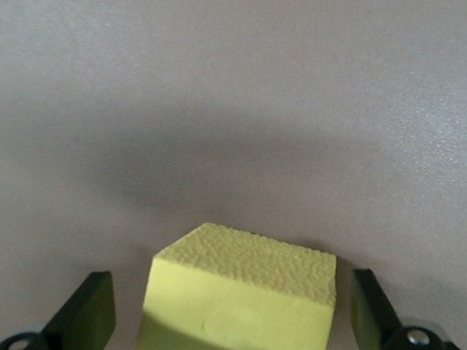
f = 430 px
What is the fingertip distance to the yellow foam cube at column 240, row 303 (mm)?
Roughly 38 mm.
